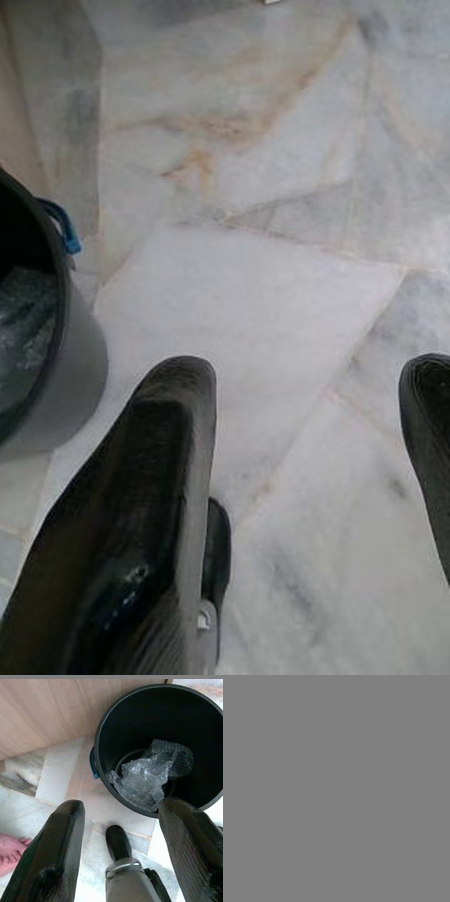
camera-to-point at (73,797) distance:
68.3 cm
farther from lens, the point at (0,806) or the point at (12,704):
the point at (0,806)
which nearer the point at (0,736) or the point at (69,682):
the point at (69,682)
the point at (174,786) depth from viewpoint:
59.9 cm
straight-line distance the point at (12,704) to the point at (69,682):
12.4 cm
